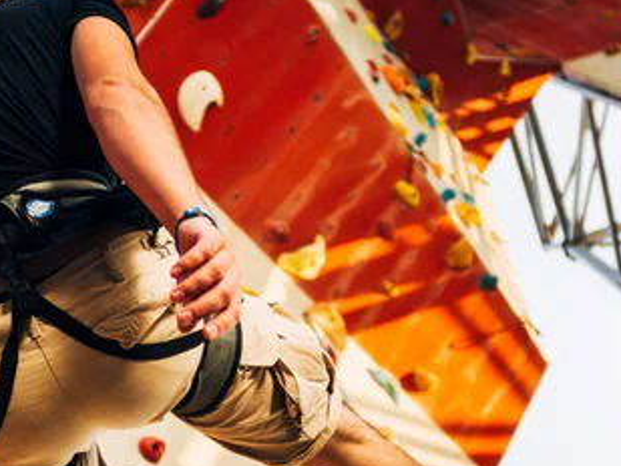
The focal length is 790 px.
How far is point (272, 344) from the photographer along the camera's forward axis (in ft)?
4.22

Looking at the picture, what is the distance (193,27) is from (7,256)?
198 centimetres

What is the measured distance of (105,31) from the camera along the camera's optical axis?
110 centimetres

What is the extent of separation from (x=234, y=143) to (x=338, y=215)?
49cm

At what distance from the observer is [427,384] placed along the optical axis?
2.99 meters

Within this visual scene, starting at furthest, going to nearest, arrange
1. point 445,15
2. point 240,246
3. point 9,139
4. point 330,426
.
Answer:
point 445,15 → point 240,246 → point 330,426 → point 9,139

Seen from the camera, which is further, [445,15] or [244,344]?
[445,15]

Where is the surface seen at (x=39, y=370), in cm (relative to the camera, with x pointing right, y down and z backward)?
(-36, 18, -102)

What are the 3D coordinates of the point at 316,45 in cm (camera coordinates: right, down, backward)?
(2, -70, -305)

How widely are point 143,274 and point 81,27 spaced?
13.9 inches

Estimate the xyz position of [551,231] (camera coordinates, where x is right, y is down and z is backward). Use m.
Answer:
(1.86, 0.01, -6.44)

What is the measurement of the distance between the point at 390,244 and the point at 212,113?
2.79 feet

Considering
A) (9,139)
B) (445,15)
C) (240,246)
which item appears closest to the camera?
(9,139)

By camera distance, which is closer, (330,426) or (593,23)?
(330,426)

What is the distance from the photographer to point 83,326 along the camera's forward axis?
1.04m

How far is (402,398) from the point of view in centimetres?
293

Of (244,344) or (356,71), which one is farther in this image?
(356,71)

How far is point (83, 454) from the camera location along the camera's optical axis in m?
1.27

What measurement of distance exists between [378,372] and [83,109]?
6.63ft

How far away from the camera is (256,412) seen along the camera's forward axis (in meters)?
1.27

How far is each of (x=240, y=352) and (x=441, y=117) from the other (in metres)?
3.19

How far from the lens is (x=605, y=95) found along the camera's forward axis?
4345 mm

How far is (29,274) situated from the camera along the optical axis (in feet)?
3.48
